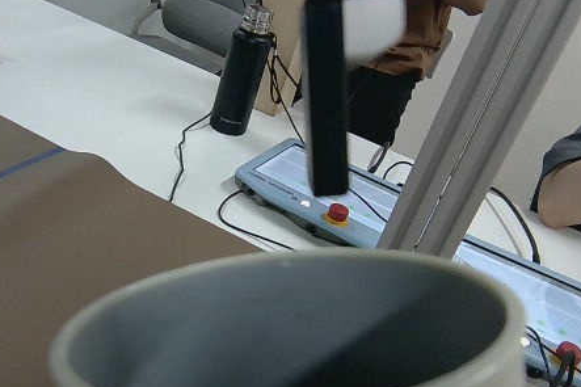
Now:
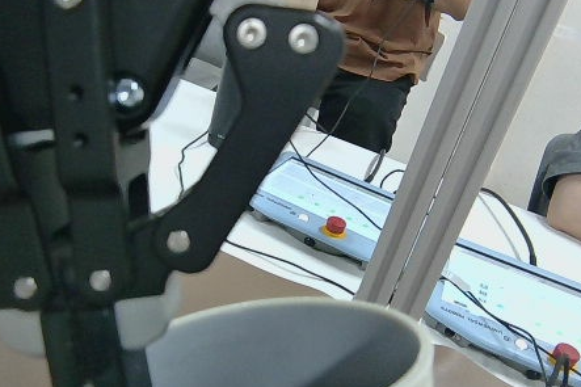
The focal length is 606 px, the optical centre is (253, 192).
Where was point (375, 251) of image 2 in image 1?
[384, 233]
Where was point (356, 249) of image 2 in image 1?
[358, 239]
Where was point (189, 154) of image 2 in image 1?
[190, 135]
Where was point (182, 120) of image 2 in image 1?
[183, 101]
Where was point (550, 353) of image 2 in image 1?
[553, 352]
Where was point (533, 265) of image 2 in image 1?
[536, 263]
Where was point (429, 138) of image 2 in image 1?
[446, 117]
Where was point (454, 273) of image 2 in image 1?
hidden
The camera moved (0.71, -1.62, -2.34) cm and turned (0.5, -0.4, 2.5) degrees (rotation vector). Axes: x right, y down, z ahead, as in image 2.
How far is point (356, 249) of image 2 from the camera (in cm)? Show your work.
Match in image 1: (358, 239)
Lens distortion: small
Corrected for the turn = (358, 239) rotated by (-0.5, 0.4, -2.5) degrees = (365, 240)
Parallax in x = 365 - 356 = 9 px, too small to triangulate
Depth: about 86.5 cm
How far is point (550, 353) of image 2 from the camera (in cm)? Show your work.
Match in image 1: (553, 352)
Lens distortion: small
Corrected for the turn = (553, 352) rotated by (-0.5, 0.4, -2.5) degrees = (566, 345)
Parallax in x = 566 - 550 = 16 px
Pixels from centre = 566 - 253 = 313 px
Depth = (focal length * move right - pixels from centre * move ahead) / parallax = (606 * 0.71 - 313 * (-2.34)) / 16 = (430.26 - (-732.42)) / 16 = 1162.68 / 16 = 72.7 cm
